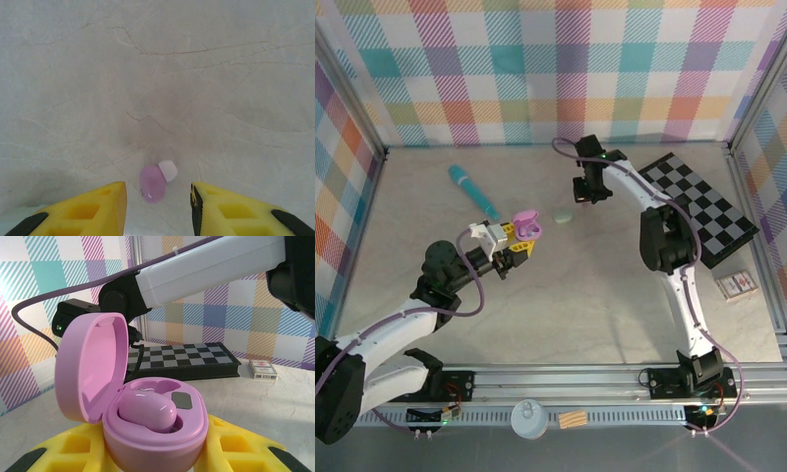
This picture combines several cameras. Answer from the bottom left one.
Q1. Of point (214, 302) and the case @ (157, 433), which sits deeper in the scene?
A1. point (214, 302)

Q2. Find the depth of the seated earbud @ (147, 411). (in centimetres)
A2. 6.6 centimeters from the camera.

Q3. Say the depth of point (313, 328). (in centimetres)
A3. 59.5 centimeters from the camera.

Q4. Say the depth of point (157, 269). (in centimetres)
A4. 25.0 centimeters, roughly.

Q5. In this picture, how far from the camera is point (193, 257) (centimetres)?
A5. Approximately 24.0 centimeters.

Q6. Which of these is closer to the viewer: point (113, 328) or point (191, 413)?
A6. I'd say point (191, 413).

